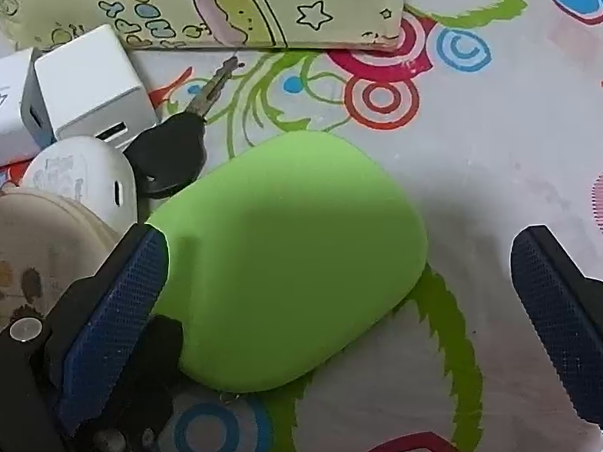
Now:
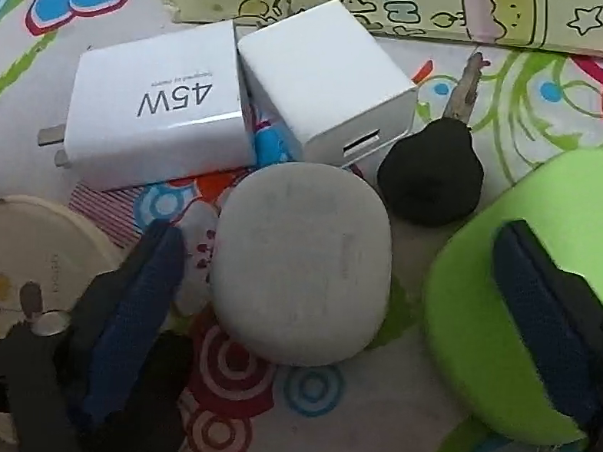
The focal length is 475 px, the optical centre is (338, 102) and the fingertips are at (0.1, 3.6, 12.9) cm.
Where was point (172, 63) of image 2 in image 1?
out of view
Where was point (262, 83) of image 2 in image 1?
[42, 93]
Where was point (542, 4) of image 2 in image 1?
[265, 7]
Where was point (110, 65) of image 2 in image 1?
out of view
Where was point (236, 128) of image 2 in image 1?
[17, 126]
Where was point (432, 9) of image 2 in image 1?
[180, 23]
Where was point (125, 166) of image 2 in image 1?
out of view
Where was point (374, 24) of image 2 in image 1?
[145, 41]
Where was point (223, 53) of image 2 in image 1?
[19, 72]
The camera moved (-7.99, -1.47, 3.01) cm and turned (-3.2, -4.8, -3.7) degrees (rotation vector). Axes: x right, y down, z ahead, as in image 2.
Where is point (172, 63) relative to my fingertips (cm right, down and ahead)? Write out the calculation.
Same point in image 1: out of view, so can't triangulate
Depth: about 13.9 cm
Right of the camera: about -5.1 cm
Down from the camera: about -1.2 cm
From the fingertips = (right, down, depth) - fingertips = (-5.1, -1.2, 13.9) - (0.1, 3.6, 12.9) = (-5.2, -4.8, 1.0) cm
Between the fingers? no
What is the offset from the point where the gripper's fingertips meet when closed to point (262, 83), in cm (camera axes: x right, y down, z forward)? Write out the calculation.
Same point in image 1: (42, 93)
Lens distortion: too large to triangulate
Depth: about 13.8 cm
Right of the camera = (x - centre x) * depth / focal length = (262 - 338) * 13.8 / 475 = -2.2 cm
Down from the camera = (y - centre y) * depth / focal length = (83 - 102) * 13.8 / 475 = -0.6 cm
From the fingertips = (right, down, depth) - fingertips = (-2.2, -0.6, 13.8) - (0.1, 3.6, 12.9) = (-2.3, -4.2, 0.9) cm
Between the fingers? no
